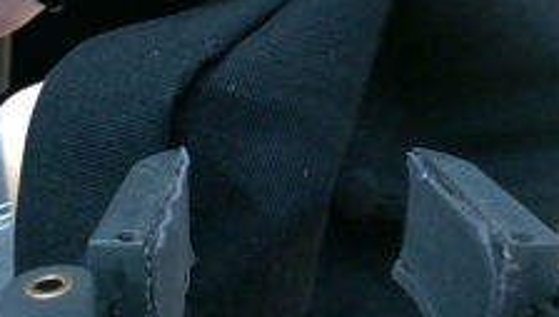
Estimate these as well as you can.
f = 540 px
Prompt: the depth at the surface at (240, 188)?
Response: About 12.1 centimeters from the camera.

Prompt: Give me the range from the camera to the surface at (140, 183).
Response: It's about 8.8 centimeters away.

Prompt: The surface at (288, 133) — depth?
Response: About 13.4 centimeters.

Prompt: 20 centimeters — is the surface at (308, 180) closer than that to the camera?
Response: yes

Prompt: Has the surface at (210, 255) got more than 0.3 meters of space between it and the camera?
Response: no

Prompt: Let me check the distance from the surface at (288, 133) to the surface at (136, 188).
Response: Estimated: 5.5 centimeters.

